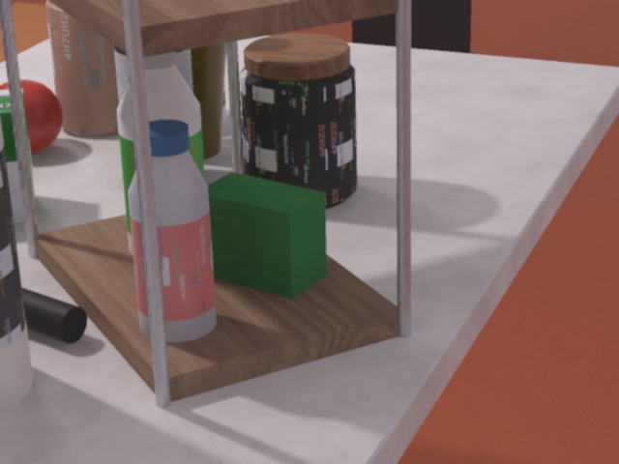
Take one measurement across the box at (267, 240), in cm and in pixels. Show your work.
Physical size ≈ 7.6 cm
Edges: (267, 180), (267, 292)
Apparent size = 292 - 180 = 112 px
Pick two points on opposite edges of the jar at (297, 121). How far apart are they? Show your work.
Physical size ≈ 8.7 cm
Edges: (242, 122), (355, 120)
Apparent size = √((355 - 242)² + (122 - 120)²) = 113 px
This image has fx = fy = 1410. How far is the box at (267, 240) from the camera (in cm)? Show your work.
Distance from the camera = focal length × physical size / apparent size = 1410 × 7.6 / 112 = 95.7 cm
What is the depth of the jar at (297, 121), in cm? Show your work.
Distance from the camera = focal length × physical size / apparent size = 1410 × 8.7 / 113 = 108.6 cm
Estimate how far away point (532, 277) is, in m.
2.690
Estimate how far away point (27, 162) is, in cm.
100.7
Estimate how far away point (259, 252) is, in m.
0.926
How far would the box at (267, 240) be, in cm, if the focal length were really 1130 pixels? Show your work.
Distance from the camera = focal length × physical size / apparent size = 1130 × 7.6 / 112 = 76.7 cm
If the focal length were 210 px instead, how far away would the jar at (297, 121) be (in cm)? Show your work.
Distance from the camera = focal length × physical size / apparent size = 210 × 8.7 / 113 = 16.2 cm
